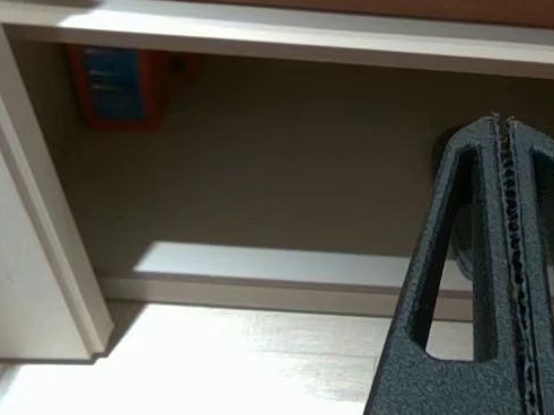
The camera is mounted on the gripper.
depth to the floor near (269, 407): 89.4 cm
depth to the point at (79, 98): 114.1 cm
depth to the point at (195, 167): 109.1 cm
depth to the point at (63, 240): 82.6 cm
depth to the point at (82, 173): 110.1 cm
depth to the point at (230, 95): 118.1 cm
